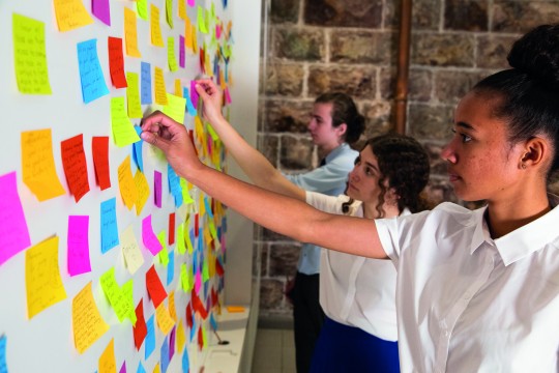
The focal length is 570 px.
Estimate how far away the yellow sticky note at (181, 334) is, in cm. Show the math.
Edges: (180, 319), (180, 353)
Real span ≈ 8.7 cm
Span in pixels = 353 − 319 = 34 px
Depth = focal length × real span / span in pixels = 570 × 8.7 / 34 = 145.9 cm
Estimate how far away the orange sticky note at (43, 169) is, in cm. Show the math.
Edges: (30, 130), (47, 199)
Real span ≈ 7.2 cm
Span in pixels = √((47 − 30)² + (199 − 130)²) = 71 px
Depth = focal length × real span / span in pixels = 570 × 7.2 / 71 = 57.8 cm
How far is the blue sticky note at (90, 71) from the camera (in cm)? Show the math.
Edges: (82, 41), (97, 99)
Real span ≈ 7.5 cm
Span in pixels = √((97 − 82)² + (99 − 41)²) = 60 px
Depth = focal length × real span / span in pixels = 570 × 7.5 / 60 = 71.2 cm
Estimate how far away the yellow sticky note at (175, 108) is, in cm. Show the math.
Edges: (181, 96), (175, 120)
Real span ≈ 5.1 cm
Span in pixels = √((181 − 175)² + (120 − 96)²) = 25 px
Depth = focal length × real span / span in pixels = 570 × 5.1 / 25 = 116.3 cm
